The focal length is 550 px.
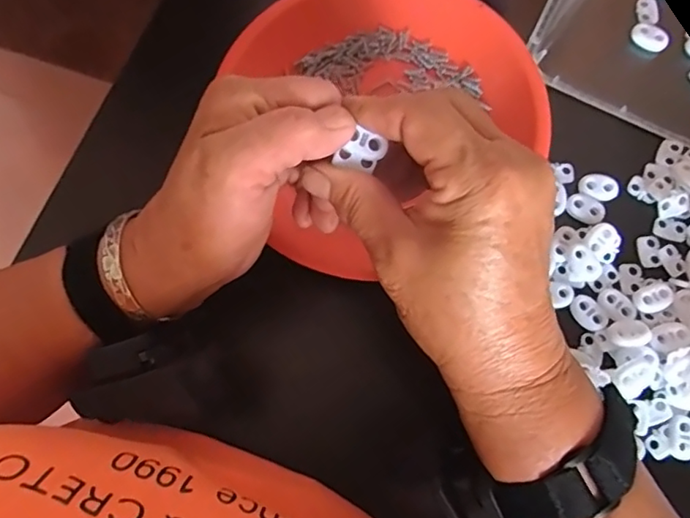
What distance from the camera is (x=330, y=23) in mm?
358

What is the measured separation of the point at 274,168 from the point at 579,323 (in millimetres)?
202

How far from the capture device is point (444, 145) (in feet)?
0.653

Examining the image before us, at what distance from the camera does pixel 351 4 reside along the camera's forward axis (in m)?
0.356

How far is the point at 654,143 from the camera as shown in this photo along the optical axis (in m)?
0.341

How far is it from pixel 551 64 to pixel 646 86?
62 mm

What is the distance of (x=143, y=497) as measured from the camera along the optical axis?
0.207 metres

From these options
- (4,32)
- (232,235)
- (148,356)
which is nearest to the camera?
(232,235)

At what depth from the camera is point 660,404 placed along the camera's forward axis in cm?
30.0

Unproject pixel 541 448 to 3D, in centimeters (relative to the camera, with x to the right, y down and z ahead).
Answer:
(7.5, 7.2, 21.2)

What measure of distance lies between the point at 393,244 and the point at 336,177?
0.138 ft

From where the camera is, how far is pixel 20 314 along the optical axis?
0.847ft

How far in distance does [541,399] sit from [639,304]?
136 millimetres

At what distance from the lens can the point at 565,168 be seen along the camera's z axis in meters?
0.339

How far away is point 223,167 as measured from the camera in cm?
20.7

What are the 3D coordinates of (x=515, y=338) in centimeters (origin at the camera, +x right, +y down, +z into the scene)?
(6.4, 3.0, 20.7)

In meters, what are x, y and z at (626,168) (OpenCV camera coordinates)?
(0.172, -0.055, 0.339)

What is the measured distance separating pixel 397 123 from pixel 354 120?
2.3 centimetres

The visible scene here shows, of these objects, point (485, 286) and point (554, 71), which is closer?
point (485, 286)

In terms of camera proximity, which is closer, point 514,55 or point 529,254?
point 529,254

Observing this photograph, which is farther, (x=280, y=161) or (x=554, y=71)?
(x=554, y=71)

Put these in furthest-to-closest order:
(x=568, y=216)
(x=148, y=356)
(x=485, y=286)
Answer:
(x=568, y=216) → (x=148, y=356) → (x=485, y=286)

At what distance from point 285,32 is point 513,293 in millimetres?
240
